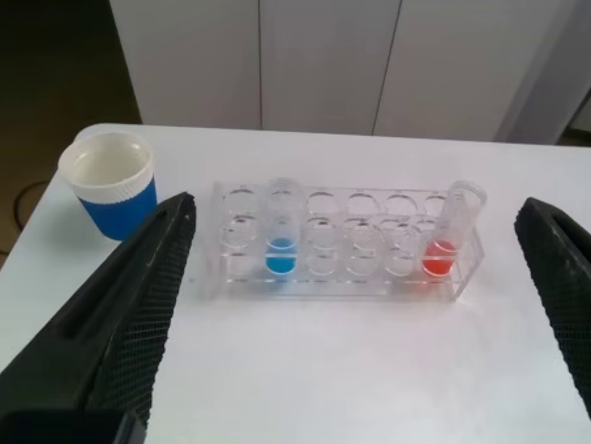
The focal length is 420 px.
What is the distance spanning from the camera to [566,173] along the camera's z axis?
1.732 feet

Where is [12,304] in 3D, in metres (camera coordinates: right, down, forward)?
(-0.251, 0.074, 0.384)

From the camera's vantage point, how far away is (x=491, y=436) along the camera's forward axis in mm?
323

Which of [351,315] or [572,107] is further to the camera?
[572,107]

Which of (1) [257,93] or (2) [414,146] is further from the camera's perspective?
(1) [257,93]

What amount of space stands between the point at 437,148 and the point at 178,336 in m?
0.39

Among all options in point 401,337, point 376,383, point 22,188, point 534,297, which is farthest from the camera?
point 22,188

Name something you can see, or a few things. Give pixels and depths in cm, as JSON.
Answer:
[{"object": "upright blue tube", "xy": [282, 244], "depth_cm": 35.7}, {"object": "rack", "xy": [350, 273], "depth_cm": 37.8}]

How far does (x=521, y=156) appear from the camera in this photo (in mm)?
544

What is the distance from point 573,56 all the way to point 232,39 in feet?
3.19

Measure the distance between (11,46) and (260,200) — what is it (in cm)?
234.8

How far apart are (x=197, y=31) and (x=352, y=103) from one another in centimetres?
54.0

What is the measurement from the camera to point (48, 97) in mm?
1863

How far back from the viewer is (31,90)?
188.6 centimetres

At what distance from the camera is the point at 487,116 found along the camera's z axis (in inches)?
46.08

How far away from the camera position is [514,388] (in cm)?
34.8

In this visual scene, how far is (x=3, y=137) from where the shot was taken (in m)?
1.69

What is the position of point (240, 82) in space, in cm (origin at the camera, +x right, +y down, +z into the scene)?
(-17.0, -43.7, 133.8)
